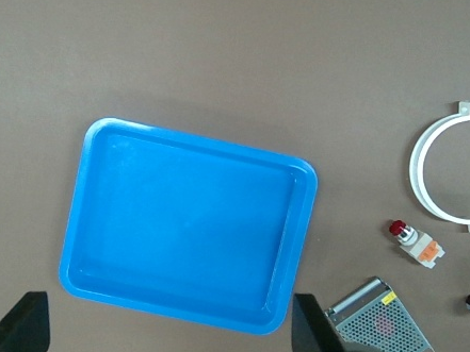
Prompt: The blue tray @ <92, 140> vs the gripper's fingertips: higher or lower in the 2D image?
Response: Higher

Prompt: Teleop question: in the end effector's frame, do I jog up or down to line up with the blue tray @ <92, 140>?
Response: Up

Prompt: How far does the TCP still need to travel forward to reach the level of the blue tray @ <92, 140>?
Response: 41.9 centimetres

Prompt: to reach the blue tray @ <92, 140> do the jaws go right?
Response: No

